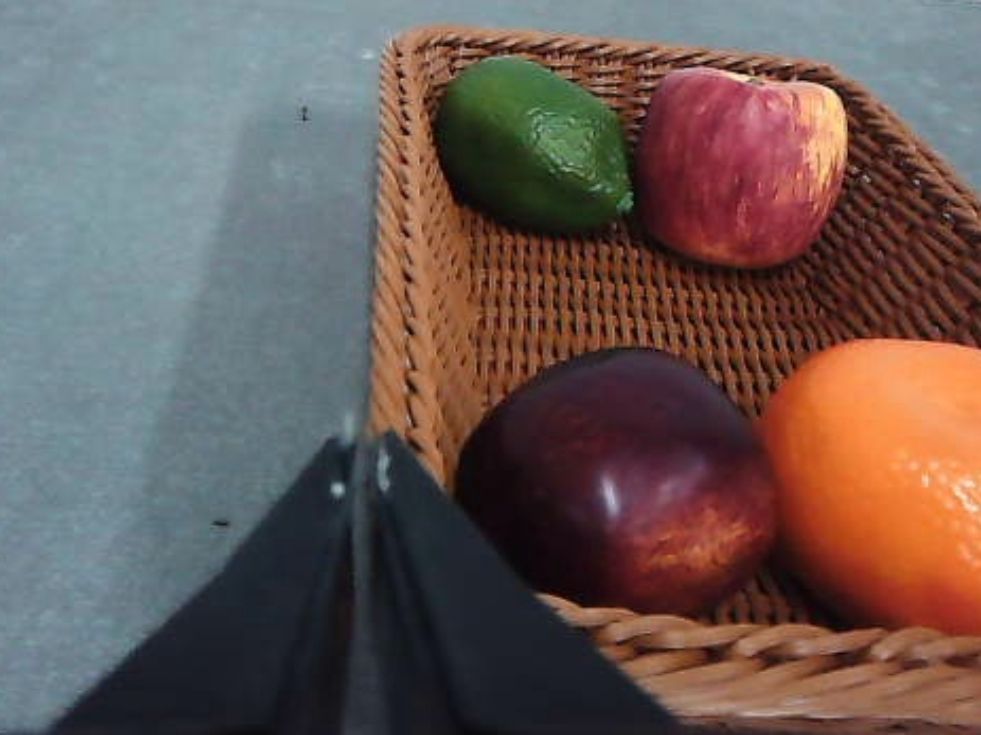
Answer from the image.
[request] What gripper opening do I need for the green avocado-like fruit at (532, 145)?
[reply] 2.3 inches
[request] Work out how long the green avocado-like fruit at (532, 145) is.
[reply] 3.2 inches
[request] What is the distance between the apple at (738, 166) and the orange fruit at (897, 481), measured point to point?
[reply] 5.6 inches
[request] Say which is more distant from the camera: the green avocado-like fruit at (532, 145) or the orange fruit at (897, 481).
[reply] the green avocado-like fruit
